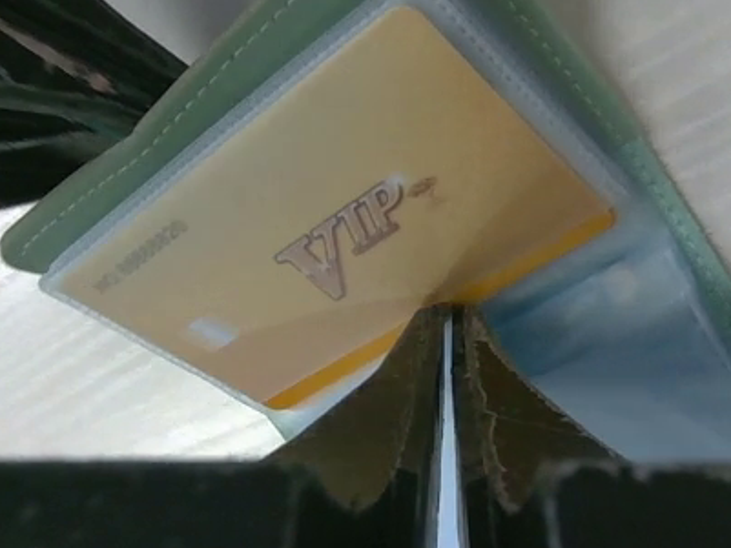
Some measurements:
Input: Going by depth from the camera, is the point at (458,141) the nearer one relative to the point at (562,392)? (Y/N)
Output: Y.
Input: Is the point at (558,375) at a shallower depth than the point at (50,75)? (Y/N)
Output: N.
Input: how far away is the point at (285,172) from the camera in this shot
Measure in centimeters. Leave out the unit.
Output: 12.5
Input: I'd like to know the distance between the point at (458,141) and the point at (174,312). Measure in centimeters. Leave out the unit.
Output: 6.2
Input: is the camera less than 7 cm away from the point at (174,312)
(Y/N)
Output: N.
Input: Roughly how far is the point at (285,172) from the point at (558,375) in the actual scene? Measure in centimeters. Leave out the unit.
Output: 6.4
